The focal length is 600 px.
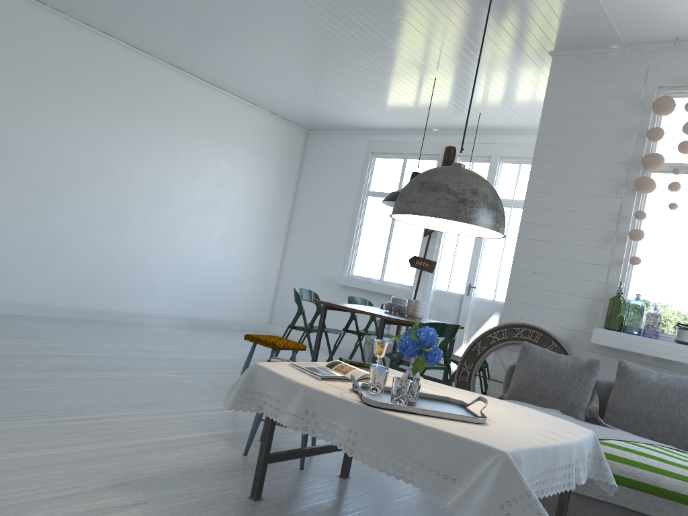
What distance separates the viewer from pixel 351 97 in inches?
325

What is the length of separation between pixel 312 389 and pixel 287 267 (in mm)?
7928

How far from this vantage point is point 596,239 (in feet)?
16.9

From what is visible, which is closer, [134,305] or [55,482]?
[55,482]

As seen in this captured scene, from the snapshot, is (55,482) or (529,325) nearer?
(55,482)

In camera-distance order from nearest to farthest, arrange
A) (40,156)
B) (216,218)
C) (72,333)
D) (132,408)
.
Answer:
(132,408) < (72,333) < (40,156) < (216,218)

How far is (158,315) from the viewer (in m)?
8.81

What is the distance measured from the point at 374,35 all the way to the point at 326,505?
15.1 ft

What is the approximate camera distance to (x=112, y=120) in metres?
7.85

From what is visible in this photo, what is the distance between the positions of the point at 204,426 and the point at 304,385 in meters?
1.75

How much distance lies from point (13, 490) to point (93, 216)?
571 cm

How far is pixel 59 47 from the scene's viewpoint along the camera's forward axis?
7191mm

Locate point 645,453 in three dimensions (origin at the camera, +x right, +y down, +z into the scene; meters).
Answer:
(1.84, 1.13, 3.65)

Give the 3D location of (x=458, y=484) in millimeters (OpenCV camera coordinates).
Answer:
(443, 833, 2306)

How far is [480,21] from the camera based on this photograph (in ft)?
17.3

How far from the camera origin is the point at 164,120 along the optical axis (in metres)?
8.44

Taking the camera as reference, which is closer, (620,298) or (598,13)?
(598,13)

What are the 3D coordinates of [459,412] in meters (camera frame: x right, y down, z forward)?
(0.54, 0.67, 2.77)

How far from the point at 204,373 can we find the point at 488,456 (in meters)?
4.21

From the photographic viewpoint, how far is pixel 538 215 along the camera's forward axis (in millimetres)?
5491

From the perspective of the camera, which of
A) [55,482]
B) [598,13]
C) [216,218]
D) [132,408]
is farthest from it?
[216,218]

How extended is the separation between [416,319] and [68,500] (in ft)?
14.3

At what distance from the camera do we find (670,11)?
4499 mm
